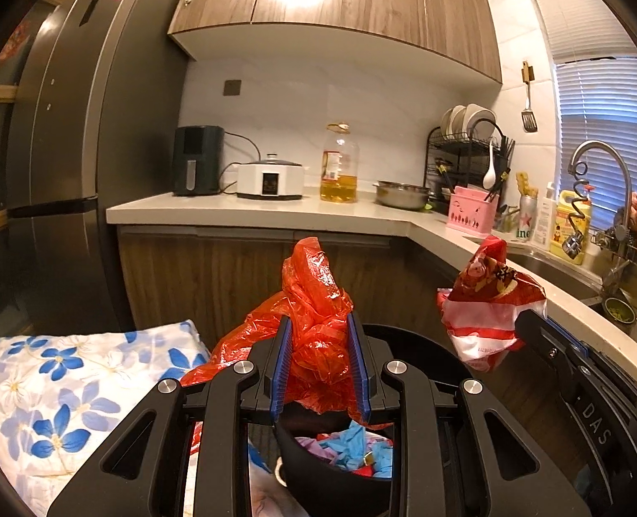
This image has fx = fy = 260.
(1) Please identify which of the surface at (379, 447) and the surface at (267, 80) is nearest the camera. Return JSON.
Solution: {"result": "surface at (379, 447)"}
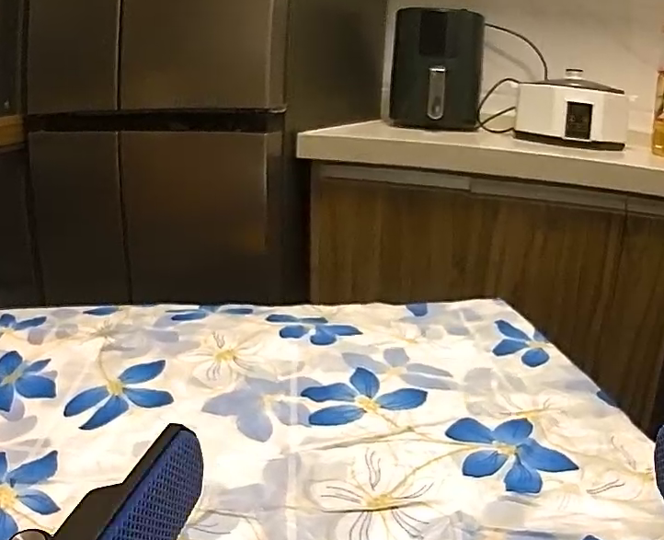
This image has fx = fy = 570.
(2) Please identify which of the surface at (21, 248) and the surface at (98, 454) is nearest the camera. Return JSON.
Solution: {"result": "surface at (98, 454)"}
